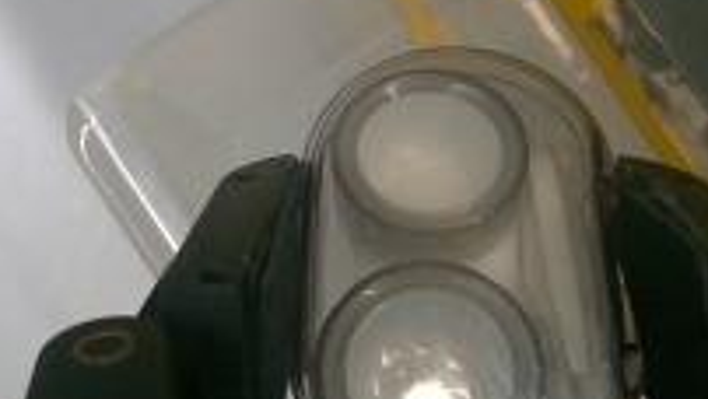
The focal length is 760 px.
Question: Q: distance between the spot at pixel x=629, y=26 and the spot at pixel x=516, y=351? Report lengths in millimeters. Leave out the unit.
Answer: 156

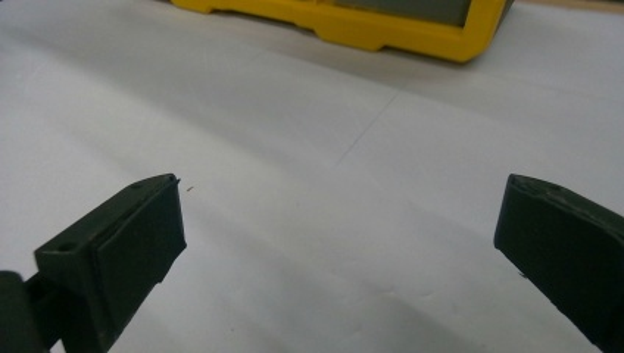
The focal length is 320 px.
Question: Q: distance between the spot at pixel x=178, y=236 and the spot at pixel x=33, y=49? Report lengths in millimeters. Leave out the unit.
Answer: 332

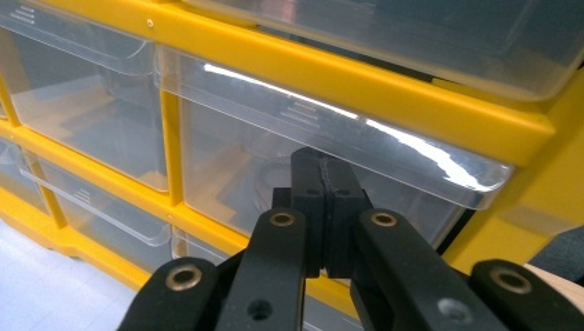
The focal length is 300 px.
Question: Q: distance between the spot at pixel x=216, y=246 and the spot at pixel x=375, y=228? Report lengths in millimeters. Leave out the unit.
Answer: 104

